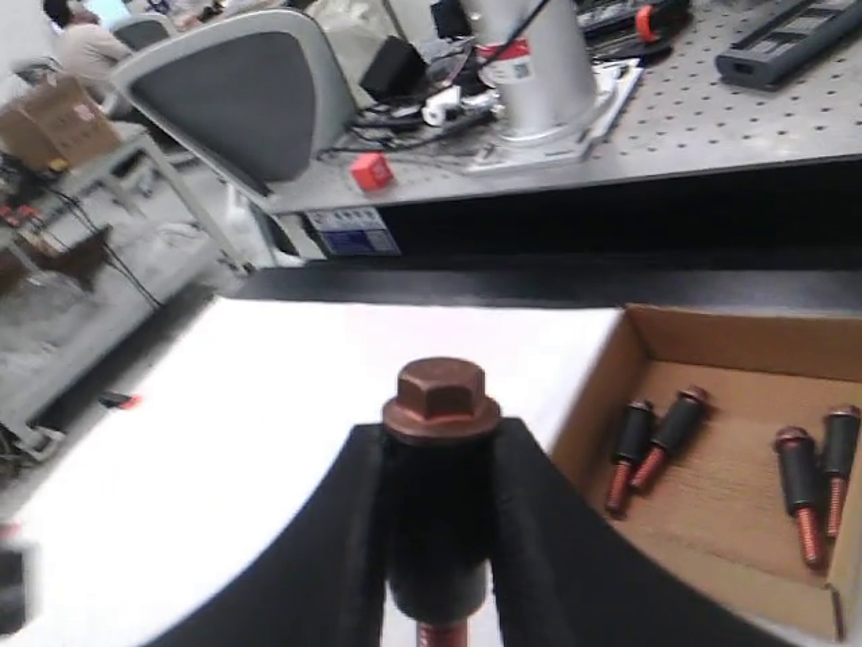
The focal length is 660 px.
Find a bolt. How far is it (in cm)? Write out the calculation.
Position in the image: (795, 445)
Edge pixels: (792, 428), (805, 564)
Size in the image = sqrt((805 - 792)^2 + (564 - 428)^2) = 137 px
True size ≈ 7.4 cm
Depth = focal length * true size / size in the image = 660 * 7.4 / 137 = 35.6 cm
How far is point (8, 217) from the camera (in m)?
2.09
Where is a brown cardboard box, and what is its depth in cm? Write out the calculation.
Position in the image: (55, 124)
Edge pixels: (14, 154), (96, 105)
Size in the image = sqrt((96 - 14)^2 + (154 - 105)^2) = 96 px
True size ≈ 30.6 cm
Depth = focal length * true size / size in the image = 660 * 30.6 / 96 = 210.4 cm
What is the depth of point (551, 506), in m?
0.09
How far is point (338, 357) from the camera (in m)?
0.63
